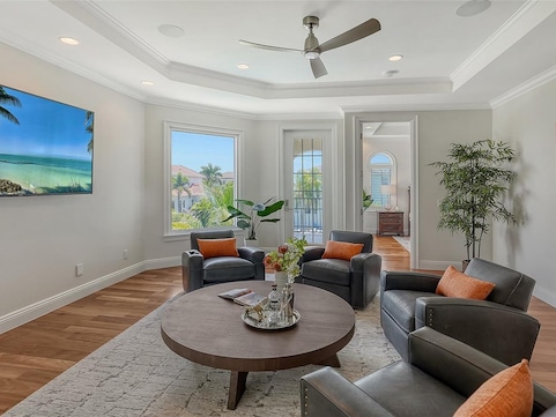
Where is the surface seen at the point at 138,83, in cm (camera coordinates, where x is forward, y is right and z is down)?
(447, -189, -169)

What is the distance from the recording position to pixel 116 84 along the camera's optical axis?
14.6 feet

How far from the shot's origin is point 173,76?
4.29 m

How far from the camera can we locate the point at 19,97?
10.2ft

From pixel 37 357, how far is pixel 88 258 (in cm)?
167

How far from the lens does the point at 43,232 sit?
3.49m

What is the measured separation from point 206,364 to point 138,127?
427 cm

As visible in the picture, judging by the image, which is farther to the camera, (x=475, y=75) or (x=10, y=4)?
(x=475, y=75)

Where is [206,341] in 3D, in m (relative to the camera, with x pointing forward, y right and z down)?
(2.01, -0.43, 0.80)

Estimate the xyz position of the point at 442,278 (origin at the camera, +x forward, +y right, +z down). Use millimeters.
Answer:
(2790, 1378, 592)

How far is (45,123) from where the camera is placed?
3.41 meters

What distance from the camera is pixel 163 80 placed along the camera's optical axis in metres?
4.32

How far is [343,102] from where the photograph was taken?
17.2 feet

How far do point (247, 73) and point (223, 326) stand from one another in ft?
11.5

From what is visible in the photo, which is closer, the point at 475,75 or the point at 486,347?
the point at 486,347

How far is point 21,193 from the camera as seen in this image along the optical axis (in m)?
3.19

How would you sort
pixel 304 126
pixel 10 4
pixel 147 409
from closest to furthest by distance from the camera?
pixel 147 409, pixel 10 4, pixel 304 126

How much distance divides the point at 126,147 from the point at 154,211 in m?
1.11

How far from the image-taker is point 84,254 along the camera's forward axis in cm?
407

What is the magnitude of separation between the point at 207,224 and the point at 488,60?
4.72 meters

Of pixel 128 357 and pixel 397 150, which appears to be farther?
pixel 397 150

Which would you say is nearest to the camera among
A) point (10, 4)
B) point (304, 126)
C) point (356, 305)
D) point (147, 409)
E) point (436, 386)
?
point (436, 386)

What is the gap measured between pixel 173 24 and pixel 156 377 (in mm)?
3080
